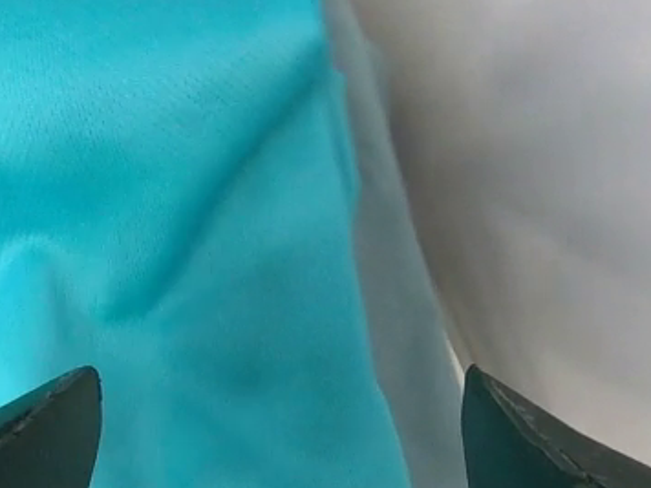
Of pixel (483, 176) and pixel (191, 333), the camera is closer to pixel (191, 333).
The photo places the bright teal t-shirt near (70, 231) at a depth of 168 mm.
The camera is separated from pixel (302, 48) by 179 mm.
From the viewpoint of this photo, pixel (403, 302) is 225 mm away.
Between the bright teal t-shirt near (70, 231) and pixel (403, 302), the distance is 104 mm.
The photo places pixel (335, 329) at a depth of 188 mm.
